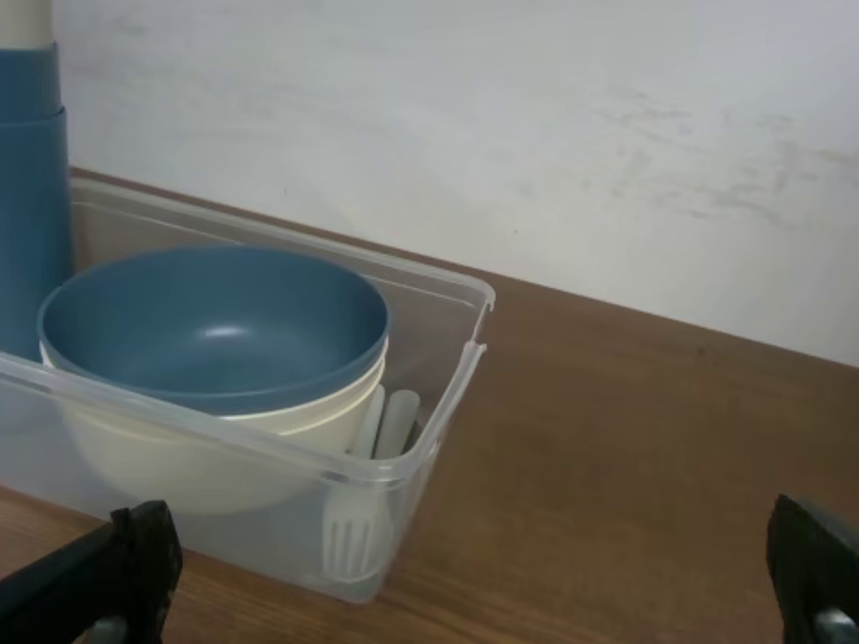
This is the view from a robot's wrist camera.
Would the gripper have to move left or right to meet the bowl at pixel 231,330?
left
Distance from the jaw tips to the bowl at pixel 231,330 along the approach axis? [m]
0.265 metres
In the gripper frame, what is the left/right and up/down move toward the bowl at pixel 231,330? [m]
left by 0.148 metres, then down by 0.090 metres
